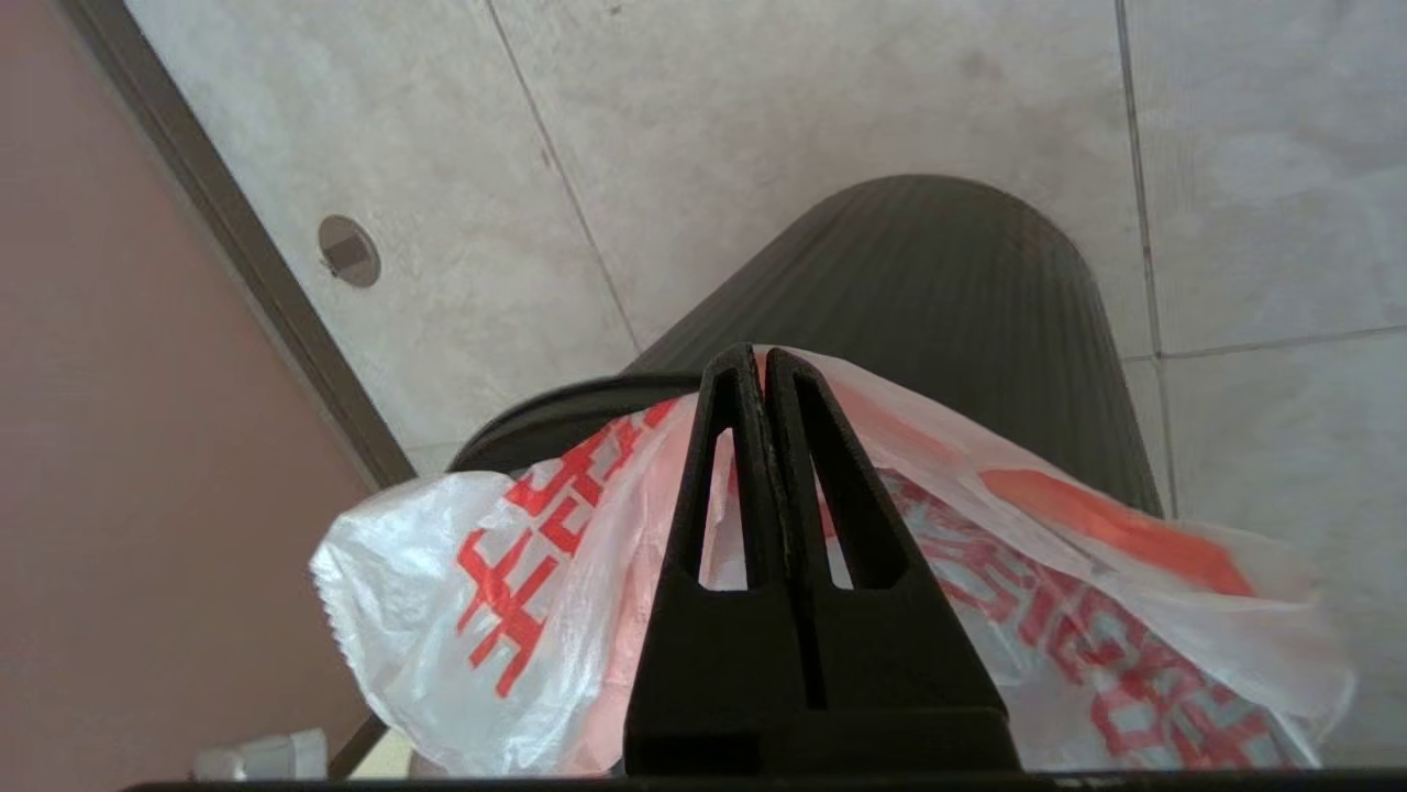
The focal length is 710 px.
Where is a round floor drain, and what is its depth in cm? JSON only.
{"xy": [349, 251], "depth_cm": 56.1}
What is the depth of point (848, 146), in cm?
36.7
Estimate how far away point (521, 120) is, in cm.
44.2
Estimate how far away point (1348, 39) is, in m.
0.27
